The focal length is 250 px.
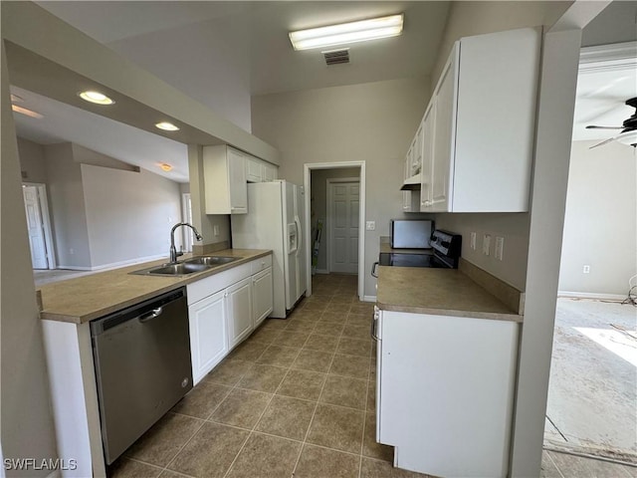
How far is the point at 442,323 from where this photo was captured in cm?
120

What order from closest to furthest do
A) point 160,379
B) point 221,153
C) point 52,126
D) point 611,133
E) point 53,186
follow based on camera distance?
1. point 160,379
2. point 221,153
3. point 611,133
4. point 52,126
5. point 53,186

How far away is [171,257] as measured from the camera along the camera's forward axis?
2383 millimetres

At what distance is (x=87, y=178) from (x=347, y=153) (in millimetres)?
6390

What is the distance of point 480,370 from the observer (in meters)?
1.19

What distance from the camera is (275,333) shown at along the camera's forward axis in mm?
2906

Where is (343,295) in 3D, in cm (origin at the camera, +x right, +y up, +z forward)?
(42, -93, 420)

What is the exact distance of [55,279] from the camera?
17.9ft

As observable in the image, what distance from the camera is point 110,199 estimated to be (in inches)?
261

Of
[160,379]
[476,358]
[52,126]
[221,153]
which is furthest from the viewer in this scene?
[52,126]

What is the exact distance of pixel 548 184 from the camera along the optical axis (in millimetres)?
1053

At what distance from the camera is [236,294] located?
8.05 ft

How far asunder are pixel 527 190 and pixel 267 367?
7.28 ft

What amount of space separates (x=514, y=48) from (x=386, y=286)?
1.28 m

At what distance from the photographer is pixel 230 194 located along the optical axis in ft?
9.39

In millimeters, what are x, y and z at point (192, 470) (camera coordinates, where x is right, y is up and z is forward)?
(-665, -1223, 1341)

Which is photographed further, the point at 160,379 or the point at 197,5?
the point at 197,5

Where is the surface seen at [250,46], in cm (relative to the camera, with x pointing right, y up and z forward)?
(-75, 211, 277)

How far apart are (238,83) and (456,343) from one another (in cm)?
381

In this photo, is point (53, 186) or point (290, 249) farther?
point (53, 186)

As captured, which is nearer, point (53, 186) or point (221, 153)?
point (221, 153)

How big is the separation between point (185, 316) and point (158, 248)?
296 inches

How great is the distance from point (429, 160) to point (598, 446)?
1887 millimetres
